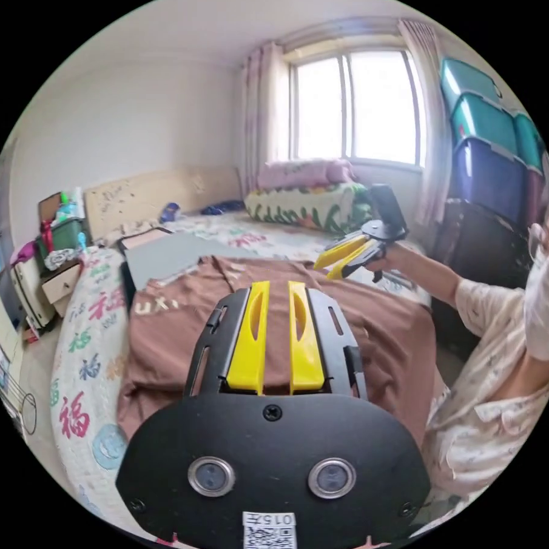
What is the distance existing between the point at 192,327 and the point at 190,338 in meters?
0.048

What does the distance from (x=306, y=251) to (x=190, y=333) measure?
0.967 metres

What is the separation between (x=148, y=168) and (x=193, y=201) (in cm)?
111.2

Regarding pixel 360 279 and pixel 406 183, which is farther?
pixel 406 183

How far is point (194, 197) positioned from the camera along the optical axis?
300.1 cm

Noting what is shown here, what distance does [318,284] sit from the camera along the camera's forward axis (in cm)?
77.1

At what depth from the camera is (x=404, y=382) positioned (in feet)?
1.110

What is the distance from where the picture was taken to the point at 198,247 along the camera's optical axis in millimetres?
1294

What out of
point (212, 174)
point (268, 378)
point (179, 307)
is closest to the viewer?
point (268, 378)

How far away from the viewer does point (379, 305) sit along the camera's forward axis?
0.647m

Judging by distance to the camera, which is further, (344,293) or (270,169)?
(270,169)

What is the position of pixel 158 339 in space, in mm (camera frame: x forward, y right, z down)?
(484, -403, 220)

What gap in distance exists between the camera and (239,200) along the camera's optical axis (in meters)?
3.462

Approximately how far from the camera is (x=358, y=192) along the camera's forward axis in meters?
1.597

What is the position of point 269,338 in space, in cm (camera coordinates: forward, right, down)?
(51.3, -1.6, 20.1)

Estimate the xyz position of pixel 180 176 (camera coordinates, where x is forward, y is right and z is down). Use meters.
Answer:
(2.676, -1.795, -1.882)

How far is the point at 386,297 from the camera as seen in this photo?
2.285 feet

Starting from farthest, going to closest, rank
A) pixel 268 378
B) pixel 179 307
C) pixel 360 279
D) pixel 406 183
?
pixel 406 183
pixel 360 279
pixel 179 307
pixel 268 378

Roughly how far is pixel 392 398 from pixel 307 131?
387.3cm

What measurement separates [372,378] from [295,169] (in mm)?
2205

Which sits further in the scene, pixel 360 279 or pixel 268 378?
pixel 360 279

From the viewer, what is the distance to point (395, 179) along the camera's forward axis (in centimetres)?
174.3

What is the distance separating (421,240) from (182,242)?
2.784 m
